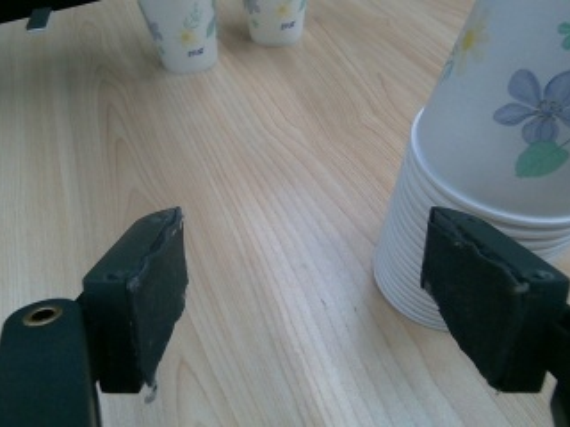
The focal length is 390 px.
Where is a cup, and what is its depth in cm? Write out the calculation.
Location: (180, 20)
Endpoints: (152, 36), (216, 36)
Size in the image = 216 - 152 = 64 px
True size ≈ 5.4 cm
Depth = focal length * true size / size in the image = 390 * 5.4 / 64 = 32.9 cm
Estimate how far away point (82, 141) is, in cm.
30.4
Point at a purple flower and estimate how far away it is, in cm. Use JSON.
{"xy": [547, 107], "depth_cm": 10.2}
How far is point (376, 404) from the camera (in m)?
0.18
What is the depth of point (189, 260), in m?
0.23
